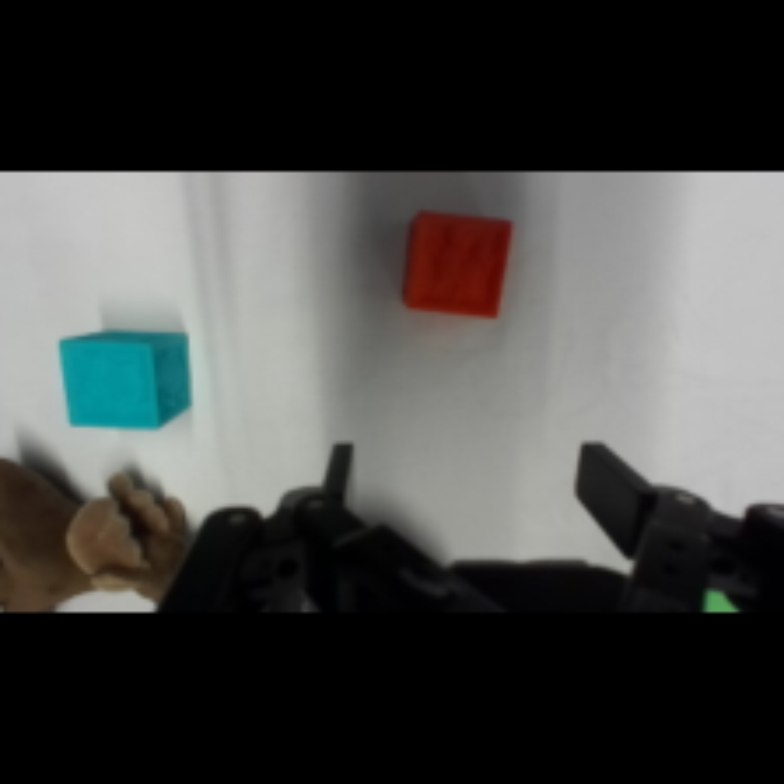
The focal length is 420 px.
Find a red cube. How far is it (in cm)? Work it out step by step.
Pixel: (456, 264)
Endpoints: (451, 314), (461, 213)
Span in the image = √((461 − 451)² + (314 − 213)²) = 101 px
Real span ≈ 5.8 cm
Distance = focal length × real span ÷ span in the image = 420 × 5.8 ÷ 101 = 24.1 cm
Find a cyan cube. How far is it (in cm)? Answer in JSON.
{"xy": [124, 379], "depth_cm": 26.4}
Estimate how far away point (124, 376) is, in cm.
26.3
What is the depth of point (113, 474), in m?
0.332
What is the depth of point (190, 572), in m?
0.084
